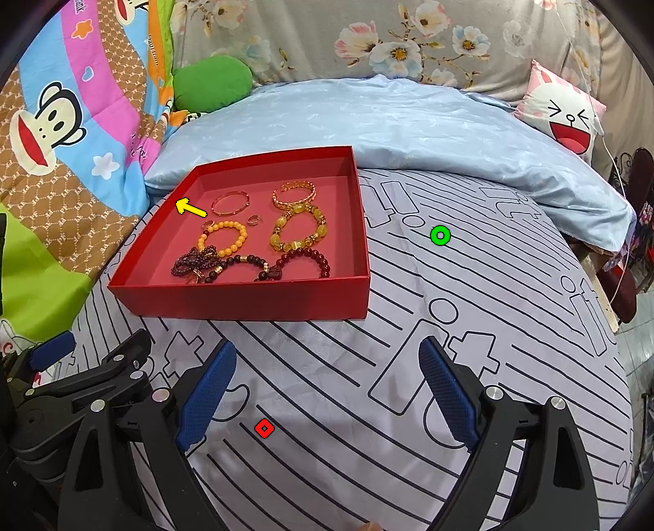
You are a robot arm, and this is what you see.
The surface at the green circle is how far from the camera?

25.2 centimeters

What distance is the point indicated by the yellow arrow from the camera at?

29.4 centimeters

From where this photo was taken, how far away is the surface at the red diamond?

14.4 centimeters

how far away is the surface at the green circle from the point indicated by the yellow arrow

33.3 centimeters

